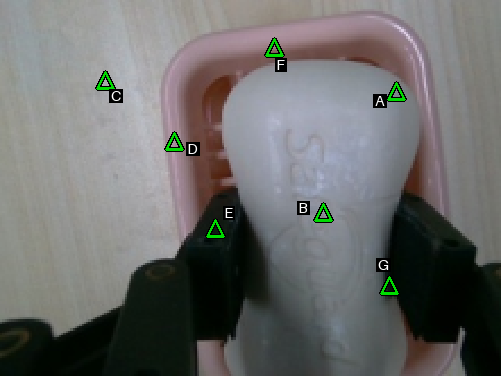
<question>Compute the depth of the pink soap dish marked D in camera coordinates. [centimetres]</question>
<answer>roughly 10.6cm</answer>
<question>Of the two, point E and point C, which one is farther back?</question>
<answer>point C</answer>
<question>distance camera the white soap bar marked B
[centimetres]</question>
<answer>roughly 7.2cm</answer>
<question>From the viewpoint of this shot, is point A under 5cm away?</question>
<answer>nope</answer>
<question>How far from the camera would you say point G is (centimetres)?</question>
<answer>roughly 7.9cm</answer>
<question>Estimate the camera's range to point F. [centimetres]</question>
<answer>roughly 10.1cm</answer>
